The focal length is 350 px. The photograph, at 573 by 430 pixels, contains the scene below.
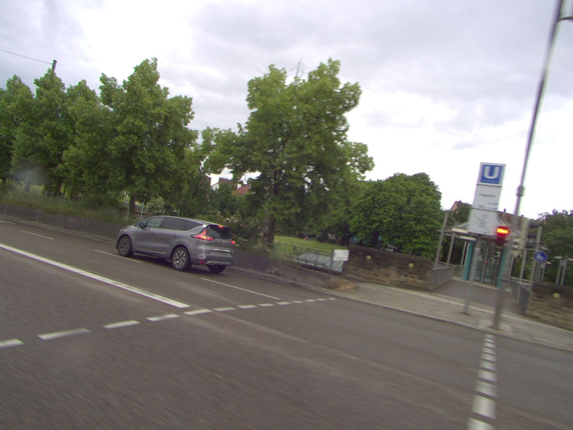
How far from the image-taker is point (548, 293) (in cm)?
1342

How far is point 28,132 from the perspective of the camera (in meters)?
23.7

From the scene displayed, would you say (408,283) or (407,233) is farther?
(407,233)

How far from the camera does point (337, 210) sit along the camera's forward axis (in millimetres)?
15271

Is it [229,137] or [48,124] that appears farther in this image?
[48,124]

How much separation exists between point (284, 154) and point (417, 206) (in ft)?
207

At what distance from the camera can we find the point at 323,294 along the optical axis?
37.3 ft

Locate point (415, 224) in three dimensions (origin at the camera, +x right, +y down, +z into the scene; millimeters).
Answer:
(25883, 1800, 71174)

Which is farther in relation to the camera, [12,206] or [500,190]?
[12,206]

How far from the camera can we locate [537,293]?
541 inches

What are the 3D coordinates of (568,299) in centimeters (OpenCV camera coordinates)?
(1018, 292, 1274)

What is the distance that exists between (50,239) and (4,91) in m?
25.3

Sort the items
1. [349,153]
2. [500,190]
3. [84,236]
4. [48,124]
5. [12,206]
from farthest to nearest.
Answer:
[12,206] > [48,124] > [84,236] > [349,153] > [500,190]

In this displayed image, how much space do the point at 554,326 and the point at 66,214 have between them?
83.3 ft

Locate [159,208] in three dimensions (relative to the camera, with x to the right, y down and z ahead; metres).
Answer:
(-6.51, -0.30, 18.04)

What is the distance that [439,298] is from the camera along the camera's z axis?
14.4 meters

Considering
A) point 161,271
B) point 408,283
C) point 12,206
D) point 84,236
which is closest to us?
point 161,271

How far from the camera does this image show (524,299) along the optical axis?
664 inches

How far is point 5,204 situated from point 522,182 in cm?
3270

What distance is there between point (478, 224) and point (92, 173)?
65.7ft

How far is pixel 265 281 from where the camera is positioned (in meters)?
12.5

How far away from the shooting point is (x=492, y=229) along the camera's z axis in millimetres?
11061

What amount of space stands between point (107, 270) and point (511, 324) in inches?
472
